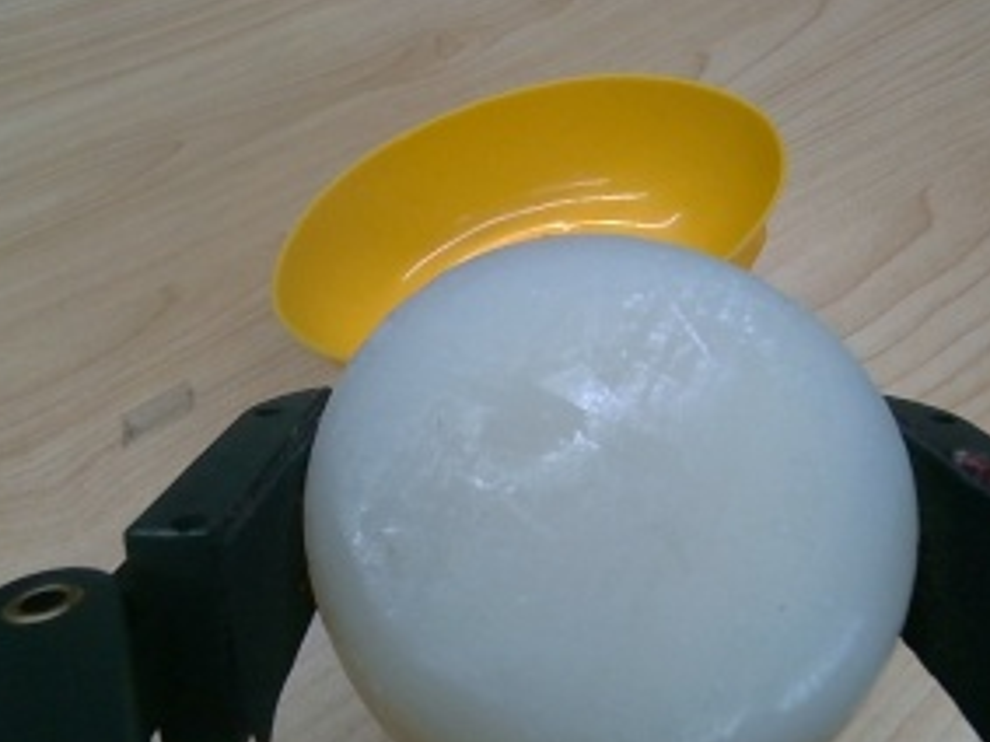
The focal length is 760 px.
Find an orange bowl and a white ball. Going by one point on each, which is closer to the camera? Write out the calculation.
Orange bowl: at (547, 176), depth ≈ 20.4 cm
White ball: at (613, 530), depth ≈ 7.1 cm
Compare the depths: 7.1 < 20.4
Closer to the camera: white ball
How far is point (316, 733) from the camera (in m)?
0.17
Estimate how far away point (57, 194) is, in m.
0.25
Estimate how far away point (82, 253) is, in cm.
24.0
